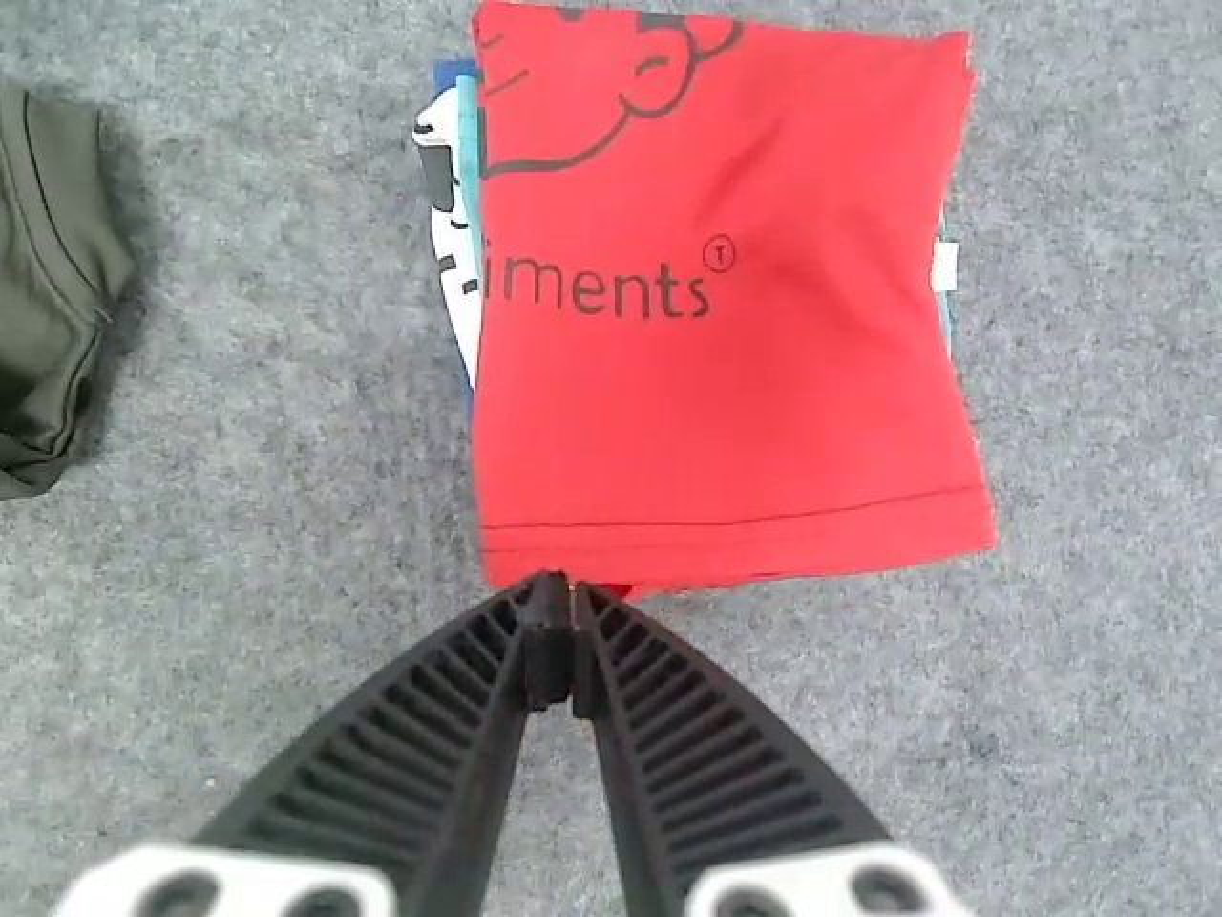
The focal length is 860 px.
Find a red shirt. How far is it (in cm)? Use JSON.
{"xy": [718, 402], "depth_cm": 24.9}
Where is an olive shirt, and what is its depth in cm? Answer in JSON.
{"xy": [65, 262], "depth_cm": 26.9}
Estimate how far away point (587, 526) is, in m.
0.23
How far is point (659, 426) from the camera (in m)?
0.24
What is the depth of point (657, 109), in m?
0.25
